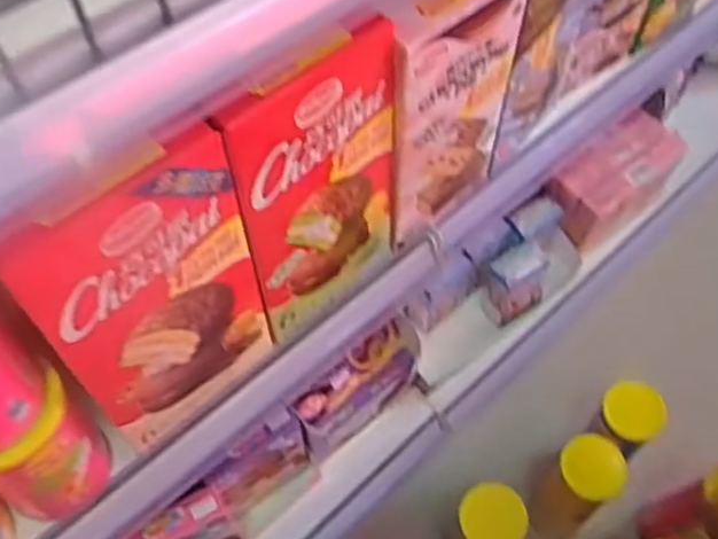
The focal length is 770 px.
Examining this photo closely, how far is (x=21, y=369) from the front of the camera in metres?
0.419

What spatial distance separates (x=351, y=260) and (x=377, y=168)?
0.086m

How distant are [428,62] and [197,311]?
20.0 cm

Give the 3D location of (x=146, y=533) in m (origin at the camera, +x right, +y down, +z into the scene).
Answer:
(-0.185, 0.230, 0.697)

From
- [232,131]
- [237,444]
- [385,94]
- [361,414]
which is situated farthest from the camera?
[361,414]

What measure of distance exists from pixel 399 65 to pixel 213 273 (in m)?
0.160

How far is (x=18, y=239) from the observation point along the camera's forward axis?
0.337 meters

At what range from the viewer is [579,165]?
0.909 meters

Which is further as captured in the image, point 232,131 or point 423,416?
point 423,416

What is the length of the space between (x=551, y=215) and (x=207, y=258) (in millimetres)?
605

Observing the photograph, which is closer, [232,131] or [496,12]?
[232,131]

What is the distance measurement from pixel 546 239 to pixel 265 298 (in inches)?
21.07

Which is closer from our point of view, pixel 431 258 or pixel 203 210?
pixel 203 210

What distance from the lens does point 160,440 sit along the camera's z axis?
52.7 cm

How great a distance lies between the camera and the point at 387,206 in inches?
21.74

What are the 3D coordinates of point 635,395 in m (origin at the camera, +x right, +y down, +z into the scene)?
(0.330, 0.149, 0.917)

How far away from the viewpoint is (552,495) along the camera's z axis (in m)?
0.967

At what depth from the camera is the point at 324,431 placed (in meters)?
0.825

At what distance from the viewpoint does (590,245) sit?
98.7 cm

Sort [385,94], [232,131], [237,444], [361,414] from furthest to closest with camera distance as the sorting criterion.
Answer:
1. [361,414]
2. [237,444]
3. [385,94]
4. [232,131]

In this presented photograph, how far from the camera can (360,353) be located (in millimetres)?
843

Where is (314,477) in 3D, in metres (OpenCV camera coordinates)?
(-0.048, 0.230, 0.874)

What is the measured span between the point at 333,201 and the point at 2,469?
243 millimetres
